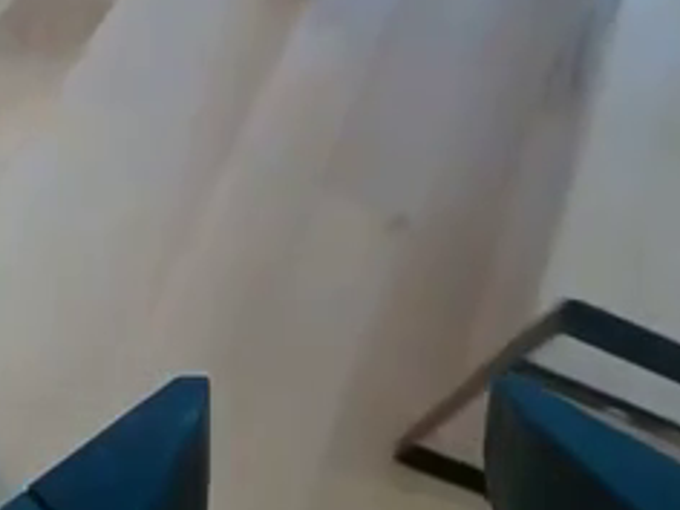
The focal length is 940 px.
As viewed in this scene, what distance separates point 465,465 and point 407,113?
191mm

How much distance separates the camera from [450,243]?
475 millimetres

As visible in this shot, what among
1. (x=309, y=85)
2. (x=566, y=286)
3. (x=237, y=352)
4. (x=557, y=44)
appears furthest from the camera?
(x=557, y=44)

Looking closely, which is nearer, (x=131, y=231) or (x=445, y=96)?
(x=131, y=231)

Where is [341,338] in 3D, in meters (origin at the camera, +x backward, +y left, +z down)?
(-0.438, 0.000, 0.039)

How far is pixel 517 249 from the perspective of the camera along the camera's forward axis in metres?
0.482

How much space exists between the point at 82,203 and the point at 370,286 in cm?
14.4

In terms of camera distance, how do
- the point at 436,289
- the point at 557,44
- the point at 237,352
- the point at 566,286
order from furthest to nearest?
1. the point at 557,44
2. the point at 436,289
3. the point at 237,352
4. the point at 566,286

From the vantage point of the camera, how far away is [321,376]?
1.401ft

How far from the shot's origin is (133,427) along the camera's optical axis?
9.0cm

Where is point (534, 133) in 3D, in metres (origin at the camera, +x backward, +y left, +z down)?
(-0.519, -0.104, -0.065)

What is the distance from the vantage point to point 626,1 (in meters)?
0.366

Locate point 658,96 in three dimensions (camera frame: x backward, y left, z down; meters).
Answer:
(-0.347, -0.114, -0.057)

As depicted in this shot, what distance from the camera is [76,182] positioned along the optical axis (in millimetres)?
445

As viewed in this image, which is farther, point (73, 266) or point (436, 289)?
point (436, 289)

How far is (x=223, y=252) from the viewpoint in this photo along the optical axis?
445mm

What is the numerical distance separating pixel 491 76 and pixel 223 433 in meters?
0.257

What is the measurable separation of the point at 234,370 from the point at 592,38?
0.300 m

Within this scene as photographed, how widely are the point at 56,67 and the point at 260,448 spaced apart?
223 mm

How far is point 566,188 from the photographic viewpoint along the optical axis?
32.0cm

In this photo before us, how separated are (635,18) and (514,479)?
0.304 metres

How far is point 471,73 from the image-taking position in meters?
0.529

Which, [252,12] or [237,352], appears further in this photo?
[252,12]
